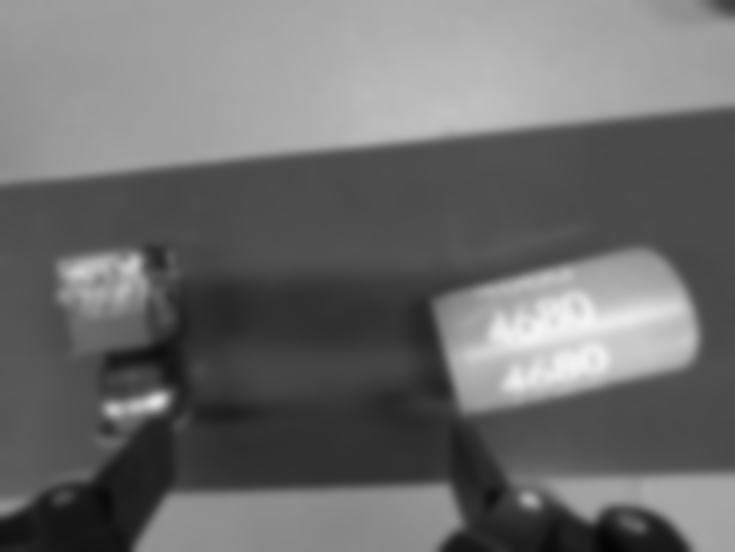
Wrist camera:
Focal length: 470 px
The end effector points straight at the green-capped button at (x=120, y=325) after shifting 7.7 cm to the left and 3.2 cm up.
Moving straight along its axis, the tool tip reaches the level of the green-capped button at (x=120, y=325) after 2.3 cm.
